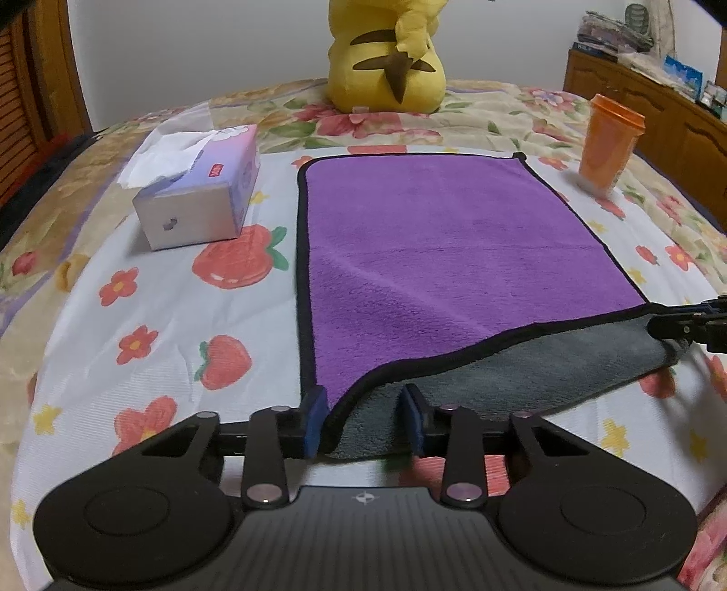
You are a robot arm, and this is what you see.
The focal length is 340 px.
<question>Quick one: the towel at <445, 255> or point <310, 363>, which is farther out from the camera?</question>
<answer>the towel at <445, 255></answer>
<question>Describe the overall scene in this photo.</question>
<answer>A black gripper reaches over a purple cloth with black edging, which has one side folded up to show a grey underside. The cloth lies on a white covering printed with strawberries and flowers, with a tissue box, an orange cup and a yellow plush-like figure around it. A wooden cabinet with items on top stands in the background.</answer>
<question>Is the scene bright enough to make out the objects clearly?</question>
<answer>Yes, the scene is evenly lit and the objects are easy to see.</answer>
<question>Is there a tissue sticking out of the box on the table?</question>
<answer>Yes, a white one.</answer>
